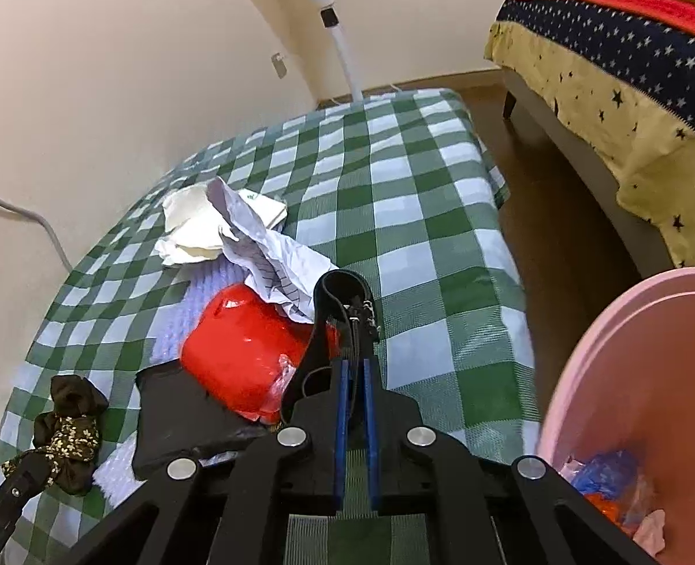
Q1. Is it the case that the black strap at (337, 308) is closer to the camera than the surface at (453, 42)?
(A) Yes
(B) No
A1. (A) Yes

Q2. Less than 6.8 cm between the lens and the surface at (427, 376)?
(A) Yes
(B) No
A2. (B) No

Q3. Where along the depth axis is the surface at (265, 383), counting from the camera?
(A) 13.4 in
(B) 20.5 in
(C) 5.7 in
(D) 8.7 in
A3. (C) 5.7 in

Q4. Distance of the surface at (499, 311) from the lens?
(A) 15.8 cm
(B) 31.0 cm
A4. (A) 15.8 cm

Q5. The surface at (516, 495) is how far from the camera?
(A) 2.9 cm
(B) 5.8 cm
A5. (B) 5.8 cm

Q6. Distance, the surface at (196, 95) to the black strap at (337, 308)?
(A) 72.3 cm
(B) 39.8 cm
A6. (A) 72.3 cm

